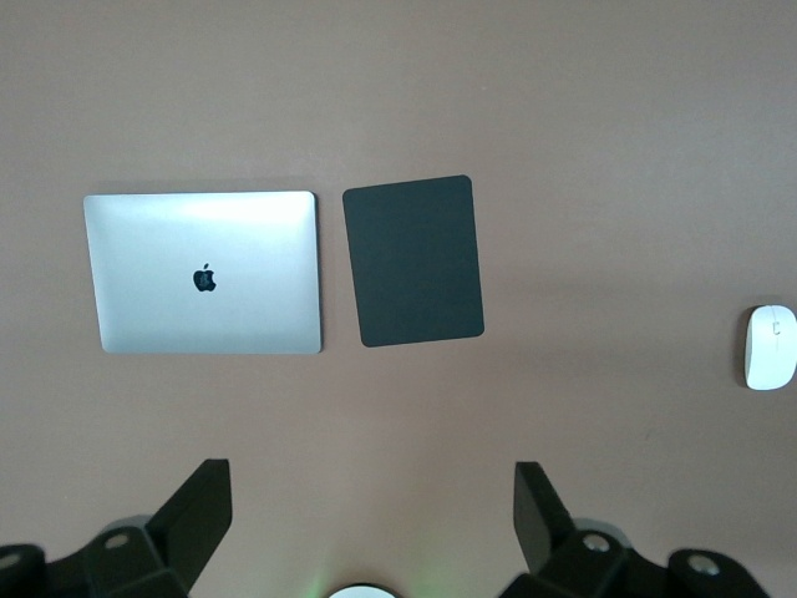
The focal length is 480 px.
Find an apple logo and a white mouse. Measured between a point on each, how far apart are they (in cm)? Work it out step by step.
Apple logo: pixel (203, 277), depth ≈ 62.9 cm
White mouse: pixel (770, 355), depth ≈ 60.6 cm
Offset in the image plane ≈ 73.3 cm
Depth offset = 62.9 − 60.6 = 2.3 cm
Distance = √(offset in the image plane² + depth offset²) = √(73.3² + 2.3²) = 73.3 cm
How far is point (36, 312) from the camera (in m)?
0.655
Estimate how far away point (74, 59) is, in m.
0.595
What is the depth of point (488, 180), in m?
0.603
